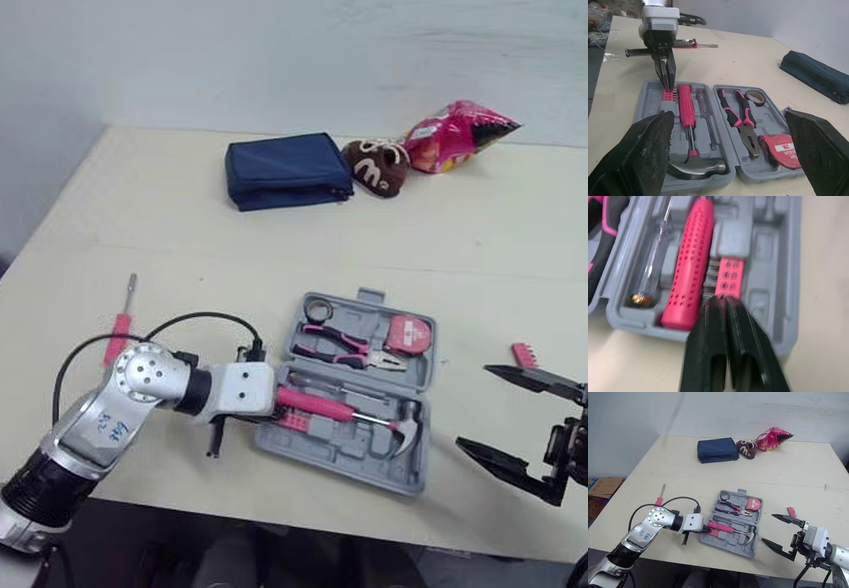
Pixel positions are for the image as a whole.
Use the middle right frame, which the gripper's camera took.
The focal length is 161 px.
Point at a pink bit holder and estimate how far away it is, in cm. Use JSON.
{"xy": [728, 276], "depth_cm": 10.5}
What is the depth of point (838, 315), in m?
0.111
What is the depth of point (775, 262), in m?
0.114
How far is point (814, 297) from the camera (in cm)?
11.7
